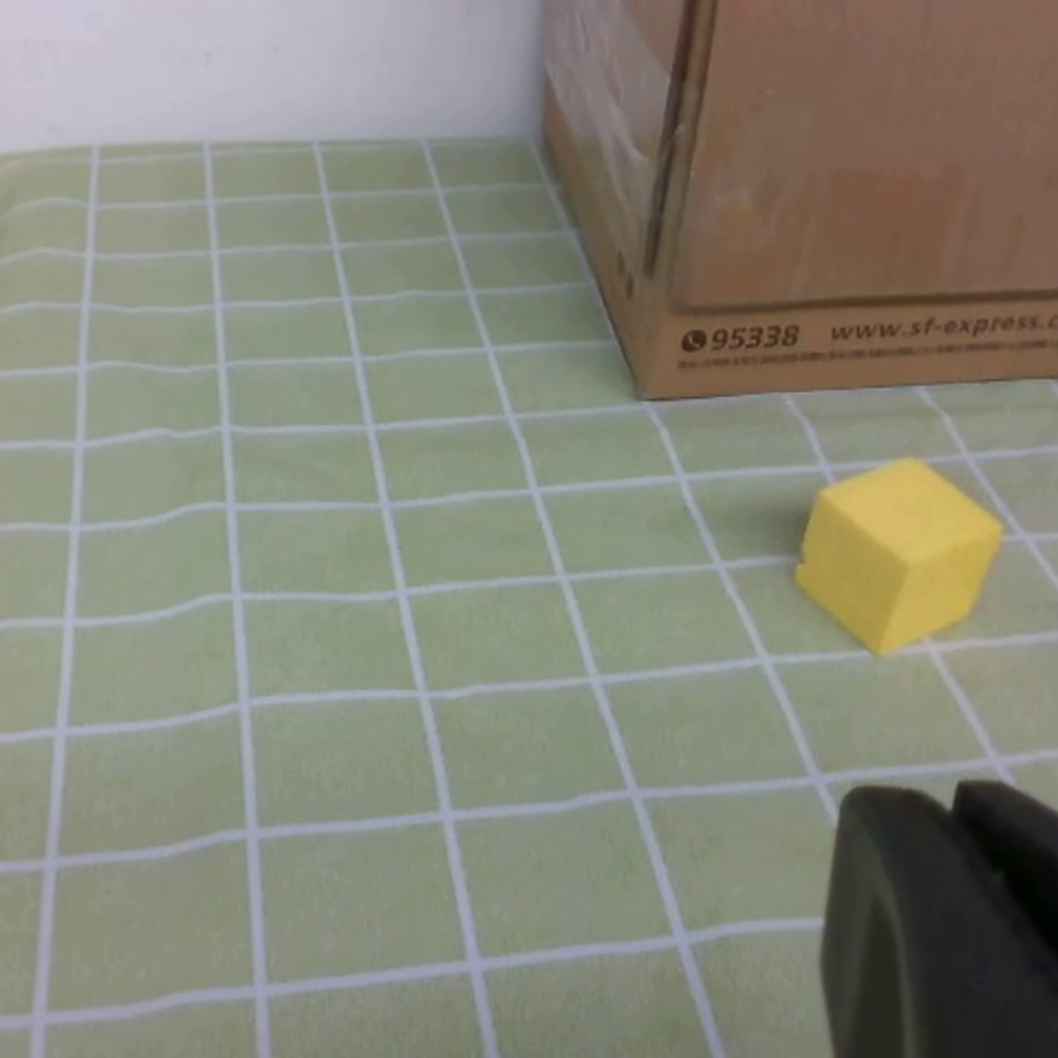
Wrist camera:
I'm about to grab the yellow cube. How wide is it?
approximately 5.6 centimetres
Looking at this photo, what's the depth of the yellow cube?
approximately 35.9 centimetres
